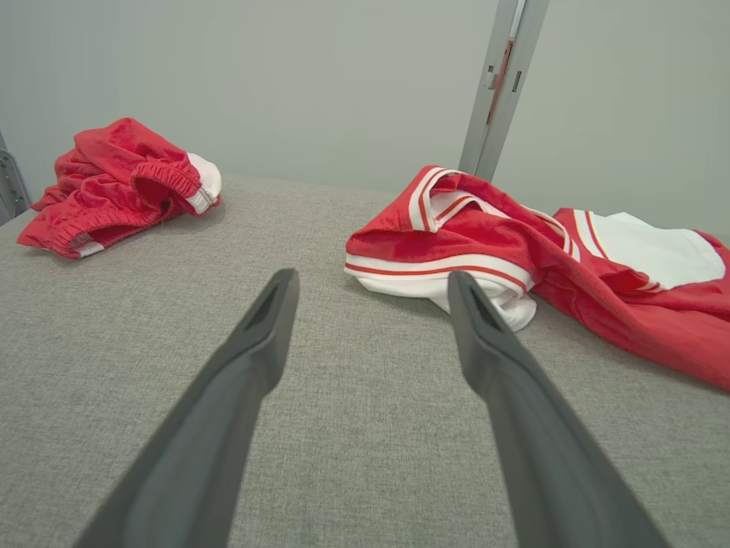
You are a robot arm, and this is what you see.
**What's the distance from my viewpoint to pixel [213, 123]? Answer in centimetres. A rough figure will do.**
About 71 centimetres.

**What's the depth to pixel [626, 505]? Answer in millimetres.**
It's roughly 52 millimetres from the lens.

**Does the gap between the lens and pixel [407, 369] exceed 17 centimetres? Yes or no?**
Yes.

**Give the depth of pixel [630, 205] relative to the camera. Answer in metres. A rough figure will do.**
Maybe 0.77 metres.

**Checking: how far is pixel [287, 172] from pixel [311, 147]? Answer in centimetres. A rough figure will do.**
Looks like 7 centimetres.

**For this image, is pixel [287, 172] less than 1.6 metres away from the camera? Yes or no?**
Yes.

